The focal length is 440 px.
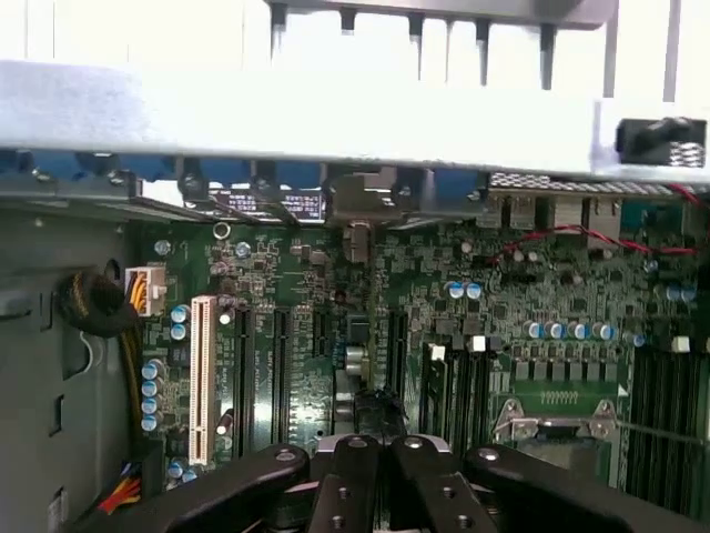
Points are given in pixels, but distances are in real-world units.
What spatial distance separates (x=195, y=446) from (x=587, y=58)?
311mm

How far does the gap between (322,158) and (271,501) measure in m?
0.072

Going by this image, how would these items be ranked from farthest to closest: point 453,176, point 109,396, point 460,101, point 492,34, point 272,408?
point 492,34 > point 272,408 > point 109,396 > point 453,176 > point 460,101

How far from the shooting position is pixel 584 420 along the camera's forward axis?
0.244m

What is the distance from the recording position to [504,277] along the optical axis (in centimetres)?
23.9

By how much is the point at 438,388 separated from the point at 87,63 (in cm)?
18.9

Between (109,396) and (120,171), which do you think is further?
(109,396)

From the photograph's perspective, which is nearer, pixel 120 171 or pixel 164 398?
pixel 120 171

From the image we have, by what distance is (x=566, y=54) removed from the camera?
0.845ft

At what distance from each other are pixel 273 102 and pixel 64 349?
0.151 metres

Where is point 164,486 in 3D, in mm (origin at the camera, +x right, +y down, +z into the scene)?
(-98, 112, 225)

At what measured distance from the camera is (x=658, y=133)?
3.49 inches

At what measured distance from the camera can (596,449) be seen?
246mm

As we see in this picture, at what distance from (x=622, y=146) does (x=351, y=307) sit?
0.534 feet

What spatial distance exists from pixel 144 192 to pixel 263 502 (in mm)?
90

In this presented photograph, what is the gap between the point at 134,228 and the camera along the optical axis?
0.733 feet

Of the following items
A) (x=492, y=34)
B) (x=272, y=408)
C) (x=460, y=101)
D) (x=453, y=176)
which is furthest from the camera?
(x=492, y=34)

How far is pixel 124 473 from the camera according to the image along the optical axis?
0.671 ft

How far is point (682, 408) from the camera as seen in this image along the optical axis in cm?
24.8

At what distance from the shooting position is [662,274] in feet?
0.809

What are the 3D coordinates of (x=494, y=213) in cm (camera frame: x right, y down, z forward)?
(7.1, -2.9, 22.2)

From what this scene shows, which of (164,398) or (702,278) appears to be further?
(702,278)

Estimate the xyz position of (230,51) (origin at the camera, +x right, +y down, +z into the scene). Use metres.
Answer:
(-0.069, -0.123, 0.243)
